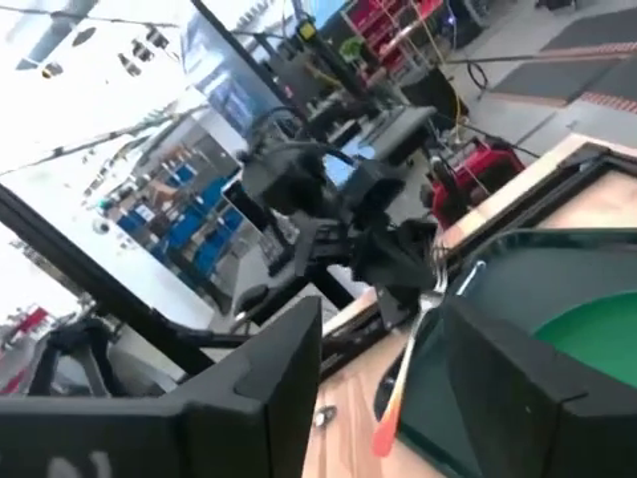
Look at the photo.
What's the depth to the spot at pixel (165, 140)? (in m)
4.431 metres.
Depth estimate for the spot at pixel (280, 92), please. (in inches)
34.2 inches.
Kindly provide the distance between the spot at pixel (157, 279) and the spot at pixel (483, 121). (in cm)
342.6 centimetres.
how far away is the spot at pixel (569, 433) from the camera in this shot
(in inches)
2.0 inches.
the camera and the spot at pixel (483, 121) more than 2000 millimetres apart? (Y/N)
Y.
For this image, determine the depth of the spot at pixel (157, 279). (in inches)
170.6 inches.
